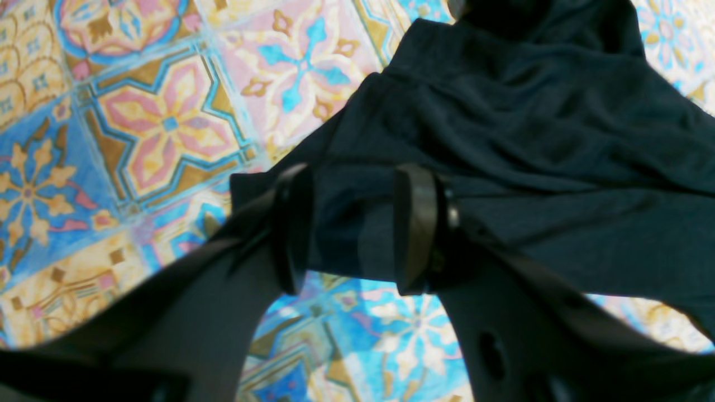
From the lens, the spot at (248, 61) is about 19.9 cm away.
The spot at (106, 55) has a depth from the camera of 19.4 cm.
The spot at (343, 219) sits 19.2 cm from the camera.
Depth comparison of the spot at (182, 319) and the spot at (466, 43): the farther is the spot at (466, 43).
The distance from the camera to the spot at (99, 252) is 18.3 cm.
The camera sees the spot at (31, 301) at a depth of 17.8 cm.
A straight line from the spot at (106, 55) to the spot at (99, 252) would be 12.6 cm long.
